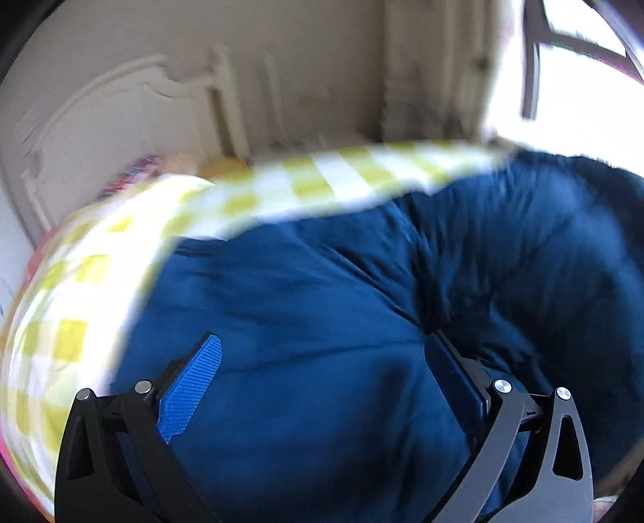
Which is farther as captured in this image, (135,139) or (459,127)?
(135,139)

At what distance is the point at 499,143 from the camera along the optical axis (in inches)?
19.48

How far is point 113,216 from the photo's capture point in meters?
0.315

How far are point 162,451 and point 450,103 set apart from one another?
0.895m

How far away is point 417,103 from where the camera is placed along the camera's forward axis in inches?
29.08

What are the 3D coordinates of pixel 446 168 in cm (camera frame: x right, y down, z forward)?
(23.3, -18.9, 40.0)

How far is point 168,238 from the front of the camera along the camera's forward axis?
1.067 ft

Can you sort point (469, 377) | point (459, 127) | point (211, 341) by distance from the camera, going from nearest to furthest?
point (469, 377), point (211, 341), point (459, 127)

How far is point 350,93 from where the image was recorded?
95.1cm

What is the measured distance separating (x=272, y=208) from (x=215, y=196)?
0.134 m

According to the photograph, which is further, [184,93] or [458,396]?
[184,93]

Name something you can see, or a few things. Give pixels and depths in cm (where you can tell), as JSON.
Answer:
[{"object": "curtain", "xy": [435, 73], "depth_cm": 59.8}, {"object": "bright window", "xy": [572, 81]}, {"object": "large blue quilted jacket", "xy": [322, 290]}]

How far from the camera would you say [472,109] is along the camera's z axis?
0.459 m

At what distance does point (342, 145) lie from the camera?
37.16 inches

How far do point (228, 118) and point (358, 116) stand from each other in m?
0.621

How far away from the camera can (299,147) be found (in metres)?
0.978

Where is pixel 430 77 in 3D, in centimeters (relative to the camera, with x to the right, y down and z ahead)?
(39.1, -70.0, 63.8)

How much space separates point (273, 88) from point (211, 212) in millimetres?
877
